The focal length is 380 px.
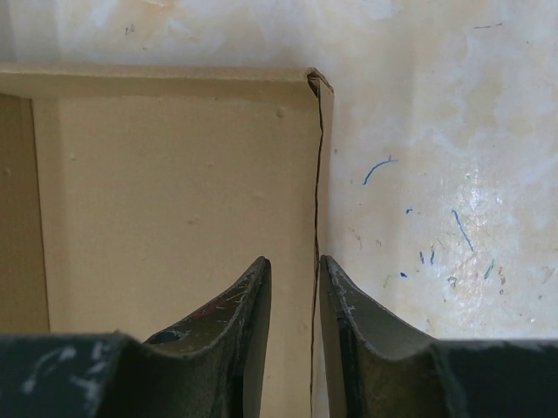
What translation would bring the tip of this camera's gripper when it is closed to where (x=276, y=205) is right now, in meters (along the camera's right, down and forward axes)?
(-0.008, -0.024, 0.061)

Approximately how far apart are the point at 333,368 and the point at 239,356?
0.03m

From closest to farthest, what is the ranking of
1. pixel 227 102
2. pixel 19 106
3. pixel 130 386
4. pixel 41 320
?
pixel 130 386, pixel 227 102, pixel 19 106, pixel 41 320

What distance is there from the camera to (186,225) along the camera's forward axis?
22.4 cm

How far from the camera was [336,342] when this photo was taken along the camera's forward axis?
0.09 metres

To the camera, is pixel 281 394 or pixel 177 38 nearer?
pixel 177 38

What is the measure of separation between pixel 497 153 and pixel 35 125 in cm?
26.1

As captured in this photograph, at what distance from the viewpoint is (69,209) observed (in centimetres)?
24.0

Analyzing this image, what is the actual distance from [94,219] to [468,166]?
216mm

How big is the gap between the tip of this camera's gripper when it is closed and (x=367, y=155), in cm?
7.8

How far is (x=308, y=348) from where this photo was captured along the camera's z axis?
0.22 meters

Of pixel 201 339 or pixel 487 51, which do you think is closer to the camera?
pixel 201 339

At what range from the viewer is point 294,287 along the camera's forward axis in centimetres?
21.5

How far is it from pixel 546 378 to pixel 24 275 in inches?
10.78

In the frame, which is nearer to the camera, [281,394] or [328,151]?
[328,151]

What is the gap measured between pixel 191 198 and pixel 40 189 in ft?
0.33

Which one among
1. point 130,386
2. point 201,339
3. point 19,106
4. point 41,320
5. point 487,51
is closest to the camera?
point 130,386

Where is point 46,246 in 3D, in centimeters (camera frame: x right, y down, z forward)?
(-14.7, 2.4, 24.8)

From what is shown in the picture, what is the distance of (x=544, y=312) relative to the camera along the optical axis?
18.6 cm

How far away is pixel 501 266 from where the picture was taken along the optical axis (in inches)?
7.39

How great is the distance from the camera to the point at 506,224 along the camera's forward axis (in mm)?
184

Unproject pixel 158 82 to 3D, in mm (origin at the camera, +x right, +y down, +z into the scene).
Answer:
(-62, -65, 199)

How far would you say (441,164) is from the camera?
0.19m

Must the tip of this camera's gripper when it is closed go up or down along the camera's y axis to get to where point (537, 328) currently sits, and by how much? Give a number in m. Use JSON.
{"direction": "down", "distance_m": 0.042}

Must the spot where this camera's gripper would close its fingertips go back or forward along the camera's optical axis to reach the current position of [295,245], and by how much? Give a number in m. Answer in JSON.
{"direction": "forward", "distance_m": 0.062}

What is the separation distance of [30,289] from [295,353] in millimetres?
168

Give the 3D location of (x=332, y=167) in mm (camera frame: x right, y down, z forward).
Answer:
(29, -22, 199)
